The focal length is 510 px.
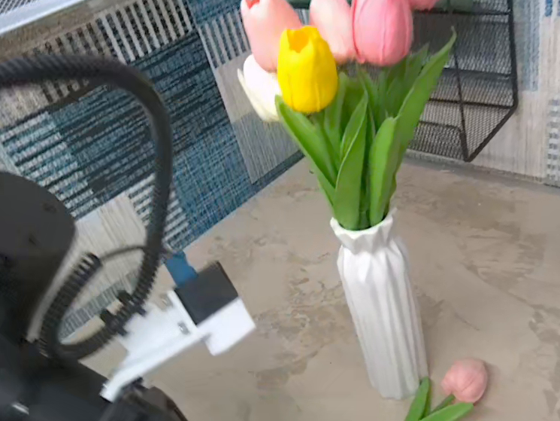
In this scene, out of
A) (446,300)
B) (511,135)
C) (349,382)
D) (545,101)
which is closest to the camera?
(349,382)

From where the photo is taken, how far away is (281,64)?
30.1 centimetres

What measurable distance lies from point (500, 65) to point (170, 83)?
18.82 inches

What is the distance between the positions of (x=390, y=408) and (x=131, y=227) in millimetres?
517

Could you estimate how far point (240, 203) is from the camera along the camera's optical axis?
0.951 metres

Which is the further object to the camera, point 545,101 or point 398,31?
point 545,101

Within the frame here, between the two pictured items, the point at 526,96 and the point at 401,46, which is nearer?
the point at 401,46

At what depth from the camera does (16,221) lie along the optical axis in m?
0.247

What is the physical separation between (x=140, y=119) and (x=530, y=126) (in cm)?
55.6

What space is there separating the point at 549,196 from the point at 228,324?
0.518 metres

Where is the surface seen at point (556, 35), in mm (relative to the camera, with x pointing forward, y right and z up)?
(603, 328, 188)

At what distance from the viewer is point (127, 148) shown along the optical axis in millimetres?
798

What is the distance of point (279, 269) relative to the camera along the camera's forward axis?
69.7 centimetres

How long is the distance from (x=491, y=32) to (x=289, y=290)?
39.6 centimetres

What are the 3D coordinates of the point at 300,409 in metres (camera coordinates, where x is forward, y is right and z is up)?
(0.494, 0.022, -0.189)

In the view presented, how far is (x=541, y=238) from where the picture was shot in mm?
585

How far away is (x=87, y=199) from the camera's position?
2.534 ft

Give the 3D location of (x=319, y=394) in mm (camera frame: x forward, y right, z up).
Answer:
(503, 42, -178)

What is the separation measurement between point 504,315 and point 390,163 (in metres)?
0.259

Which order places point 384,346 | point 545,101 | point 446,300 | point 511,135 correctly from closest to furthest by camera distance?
1. point 384,346
2. point 446,300
3. point 545,101
4. point 511,135

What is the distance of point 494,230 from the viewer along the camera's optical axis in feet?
2.042

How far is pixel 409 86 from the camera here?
353 millimetres

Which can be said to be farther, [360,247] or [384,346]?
[384,346]
